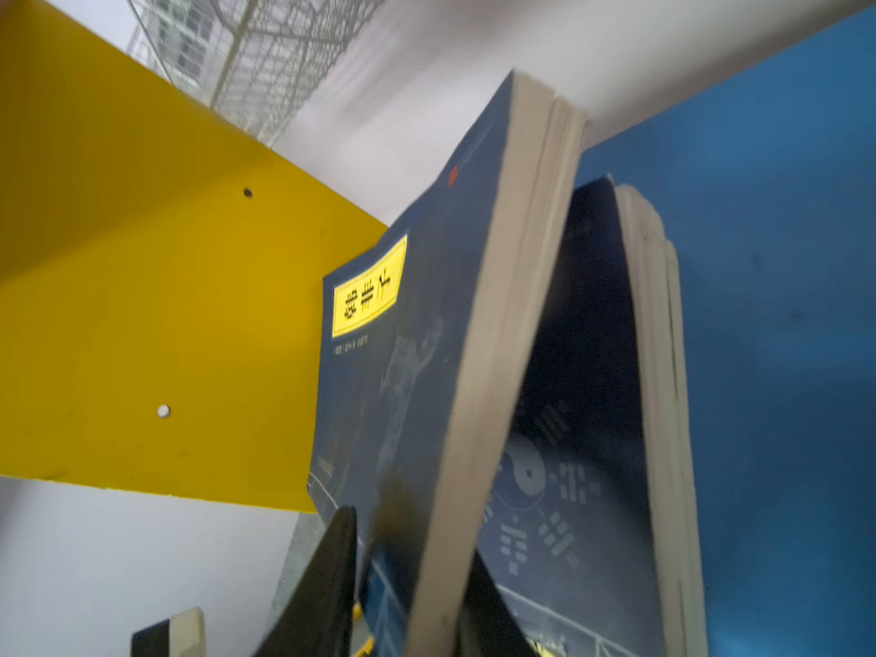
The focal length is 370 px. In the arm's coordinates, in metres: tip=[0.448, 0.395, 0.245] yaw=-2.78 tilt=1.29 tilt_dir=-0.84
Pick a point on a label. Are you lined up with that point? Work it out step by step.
Label: at (364, 295)
Going straight down, the gripper lands at: (389, 527)
Gap right in the picture ≈ -0.033 m
Gap up in the picture ≈ 0.101 m
Picture right, in the arm's axes = (cos(yaw), sin(yaw)) = (cos(-2.78), sin(-2.78)) = (-0.935, -0.354)
Picture up, in the arm's axes = (-sin(yaw), cos(yaw)) = (0.354, -0.935)
Move = gap right · picture right + gap up · picture up = -0.033 · (-0.935, -0.354) + 0.101 · (0.354, -0.935) = (0.067, -0.083) m
Goal = tip + move = (0.448, 0.395) + (0.067, -0.083) = (0.515, 0.312) m
Distance to move = √(0.067² + (-0.083)²) = 0.107 m
Lined up (within 0.02 m)? 0.107 ≥ 0.02, so no
